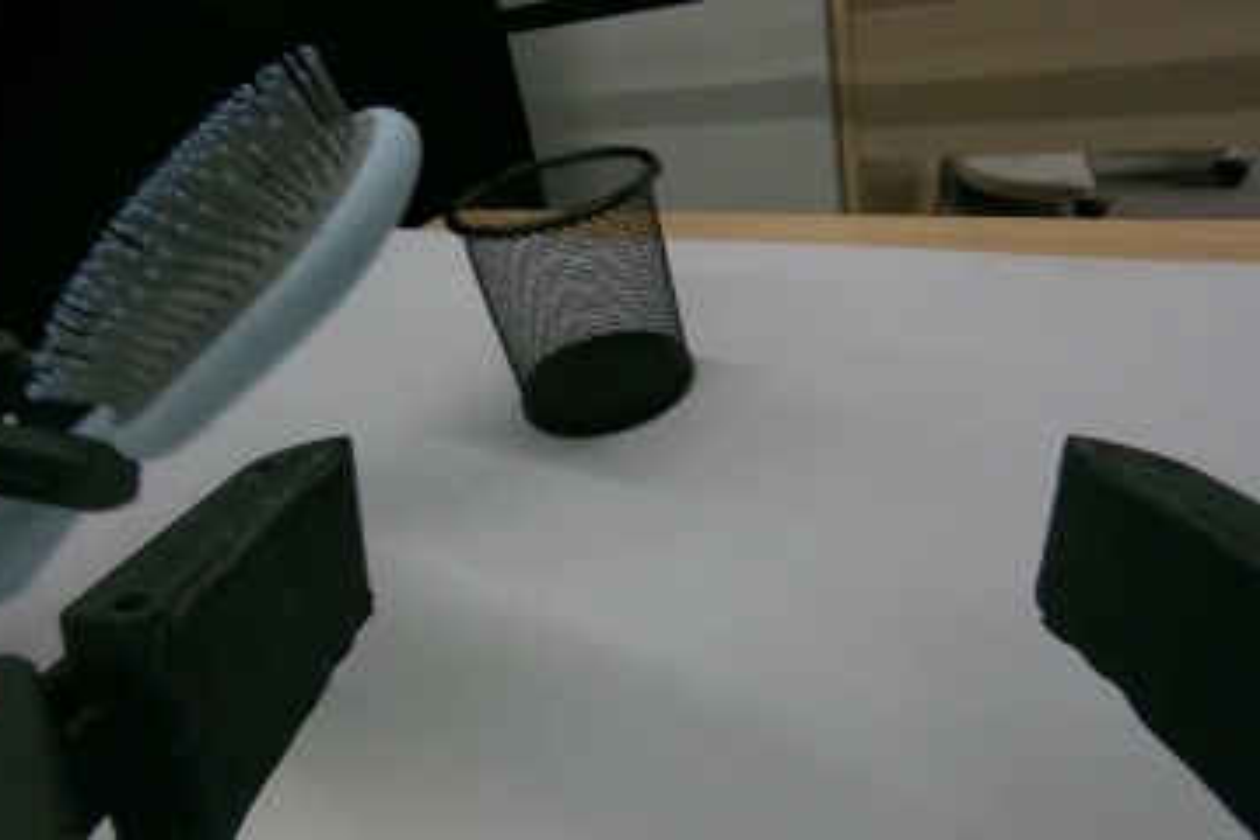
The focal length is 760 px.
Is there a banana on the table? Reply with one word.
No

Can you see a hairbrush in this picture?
Yes, there is a hairbrush on the left side.

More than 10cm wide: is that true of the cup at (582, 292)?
No.

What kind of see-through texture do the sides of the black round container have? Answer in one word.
Mesh

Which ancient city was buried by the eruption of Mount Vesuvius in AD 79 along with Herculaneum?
The Roman city of Pompeii was buried by that eruption.

